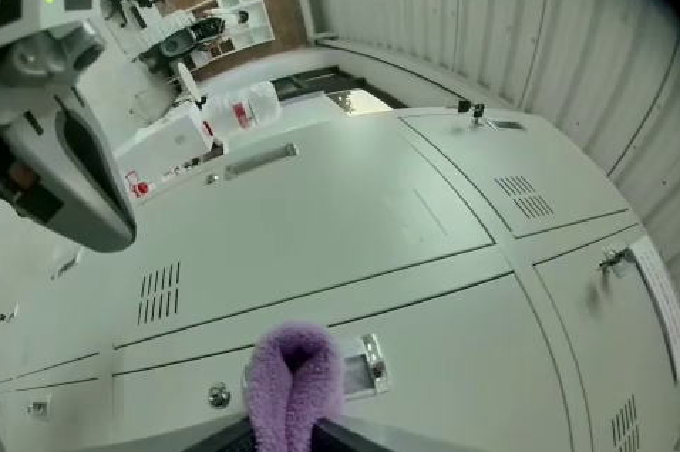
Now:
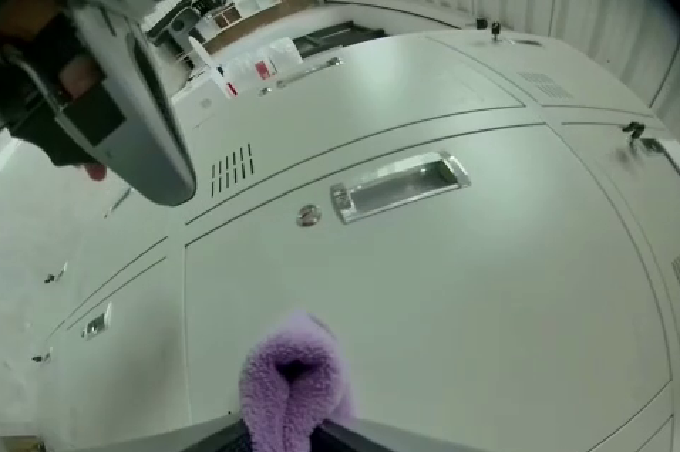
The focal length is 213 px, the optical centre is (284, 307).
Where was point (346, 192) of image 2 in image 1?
hidden
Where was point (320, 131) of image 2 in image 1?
[248, 274]
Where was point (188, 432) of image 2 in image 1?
on the gripper
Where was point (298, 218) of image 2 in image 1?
[208, 395]
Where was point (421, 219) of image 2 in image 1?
hidden
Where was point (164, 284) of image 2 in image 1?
[96, 408]
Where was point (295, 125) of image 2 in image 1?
[226, 253]
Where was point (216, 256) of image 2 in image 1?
[138, 404]
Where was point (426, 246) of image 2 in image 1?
out of view
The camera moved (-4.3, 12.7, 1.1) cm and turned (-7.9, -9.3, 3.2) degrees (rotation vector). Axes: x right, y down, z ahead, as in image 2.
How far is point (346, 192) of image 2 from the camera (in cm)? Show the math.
In image 1: hidden, so can't triangulate
Depth by eye: about 15.9 cm
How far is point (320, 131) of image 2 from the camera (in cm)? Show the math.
In image 1: (248, 274)
Lens distortion: too large to triangulate
Depth by eye: about 18.8 cm
